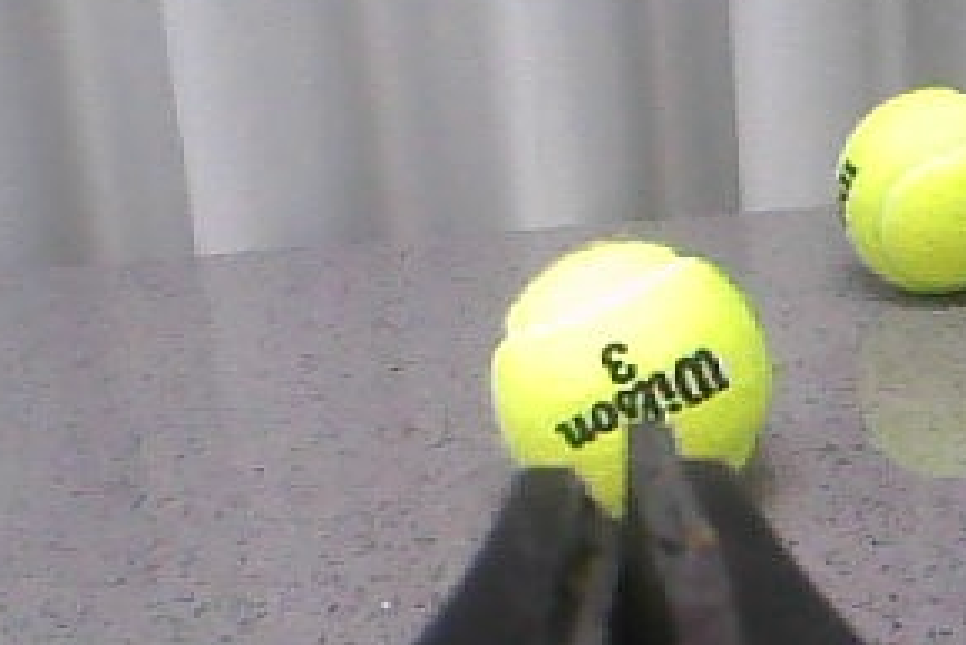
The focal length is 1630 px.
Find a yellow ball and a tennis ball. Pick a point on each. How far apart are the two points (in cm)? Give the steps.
Yellow ball: at (934, 178), depth ≈ 51.5 cm
Tennis ball: at (630, 329), depth ≈ 37.5 cm
Offset in the image plane ≈ 10.3 cm
Depth offset = 51.5 − 37.5 = 14.0 cm
Straight-line distance = √(offset in the image plane² + depth offset²) = √(10.3² + 14.0²) = 17.4 cm
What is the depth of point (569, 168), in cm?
66.9
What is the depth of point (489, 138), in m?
0.676
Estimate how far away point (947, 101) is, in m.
0.535
